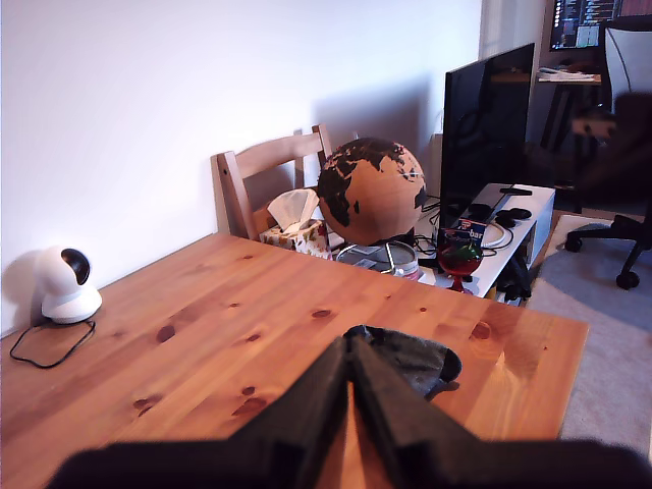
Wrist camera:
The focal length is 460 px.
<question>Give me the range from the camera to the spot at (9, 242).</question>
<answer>About 0.710 metres</answer>
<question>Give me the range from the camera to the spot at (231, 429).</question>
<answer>About 0.522 metres</answer>
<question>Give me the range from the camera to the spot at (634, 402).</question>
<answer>About 1.490 metres</answer>
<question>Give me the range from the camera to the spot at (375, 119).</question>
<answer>About 1.552 metres</answer>
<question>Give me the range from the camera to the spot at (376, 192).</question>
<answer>About 0.992 metres</answer>
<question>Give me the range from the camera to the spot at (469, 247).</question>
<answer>About 1.319 metres</answer>
